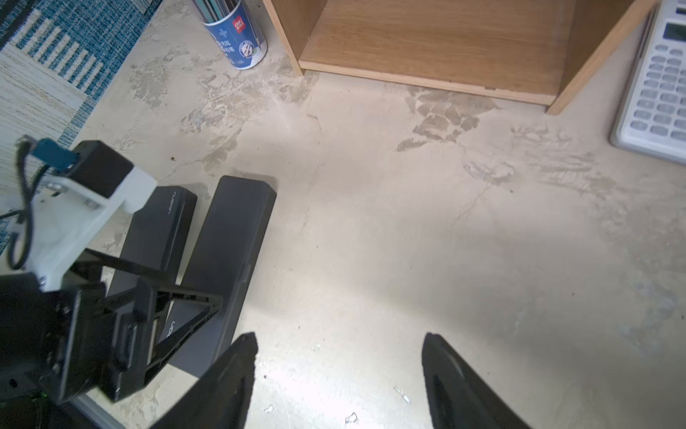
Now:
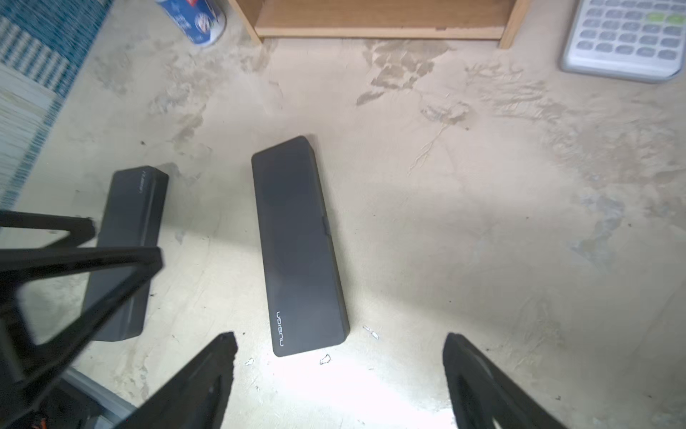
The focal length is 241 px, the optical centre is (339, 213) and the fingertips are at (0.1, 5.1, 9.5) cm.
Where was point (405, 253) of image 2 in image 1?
[442, 314]
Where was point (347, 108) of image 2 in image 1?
[387, 153]
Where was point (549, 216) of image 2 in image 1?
[597, 296]
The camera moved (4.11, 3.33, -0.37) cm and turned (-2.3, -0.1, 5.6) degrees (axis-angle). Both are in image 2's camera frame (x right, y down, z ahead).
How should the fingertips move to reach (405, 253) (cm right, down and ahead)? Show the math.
Same point in image 1: (442, 314)
Lens distortion: small
Corrected for the turn = (442, 314) rotated by (2.3, 0.1, -5.6) degrees = (450, 293)
Shift in x = 450 - 405 = 45 px
Pixels from centre = 450 - 339 = 111 px
Depth = (focal length * move right - pixels from centre * move ahead) / shift = (241 * 4.11 - 111 * (-0.37)) / 45 = (990.51 - (-41.07)) / 45 = 1031.58 / 45 = 22.9 cm
Right of the camera ~ 6.3 cm
Down from the camera ~ 3.6 cm
From the fingertips = (right, down, depth) - fingertips = (6.3, 3.6, 22.9) - (0.1, 5.1, 9.5) = (6.2, -1.5, 13.4) cm
Would the fingertips close on that exact spot? no
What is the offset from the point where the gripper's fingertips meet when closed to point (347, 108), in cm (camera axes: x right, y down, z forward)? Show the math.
Same point in image 1: (387, 153)
Lens distortion: small
Corrected for the turn = (387, 153) rotated by (2.3, 0.1, -5.6) degrees = (381, 138)
Shift in x = 381 - 347 = 34 px
Pixels from centre = 381 - 339 = 42 px
Depth = (focal length * move right - pixels from centre * move ahead) / shift = (241 * 4.11 - 42 * (-0.37)) / 34 = (990.51 - (-15.54)) / 34 = 1006.05 / 34 = 29.6 cm
Right of the camera ~ 1.0 cm
Down from the camera ~ -12.0 cm
From the fingertips = (right, down, depth) - fingertips = (1.0, -12.0, 29.6) - (0.1, 5.1, 9.5) = (0.9, -17.1, 20.1) cm
Would the fingertips close on that exact spot? no
